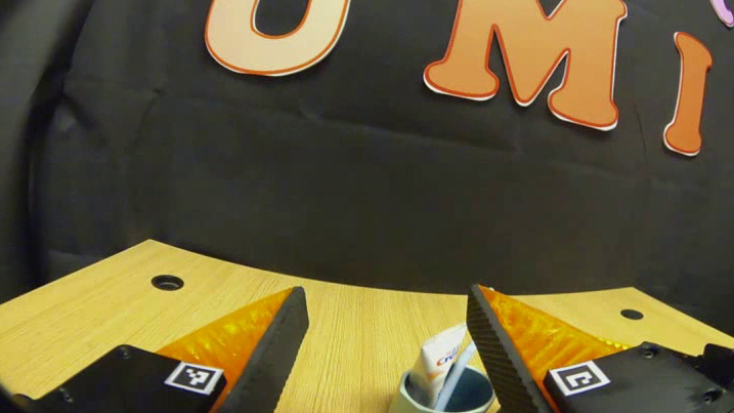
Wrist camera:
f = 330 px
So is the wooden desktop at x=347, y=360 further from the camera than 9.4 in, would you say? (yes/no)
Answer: yes
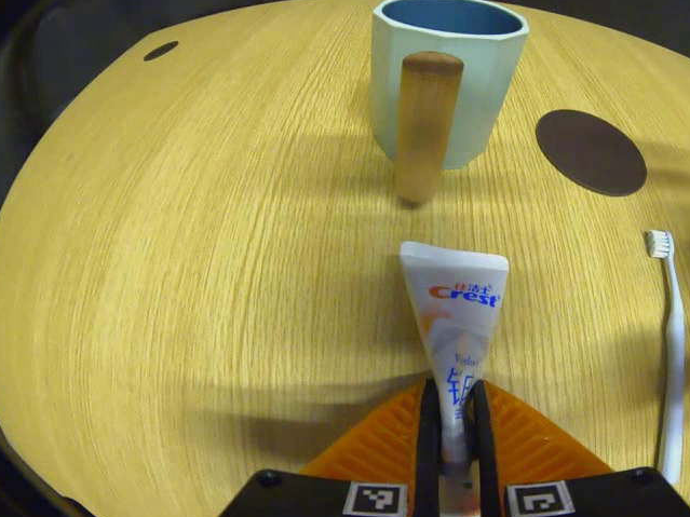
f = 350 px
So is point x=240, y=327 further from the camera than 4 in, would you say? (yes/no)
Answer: yes
